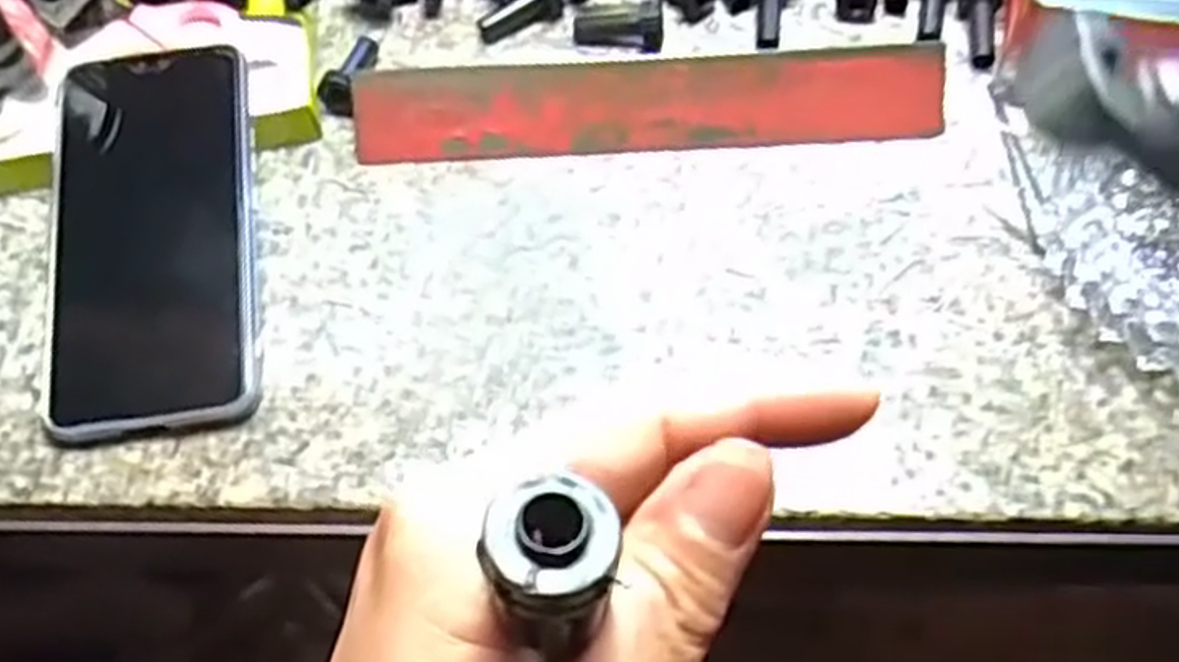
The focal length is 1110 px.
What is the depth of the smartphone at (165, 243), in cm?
41.0
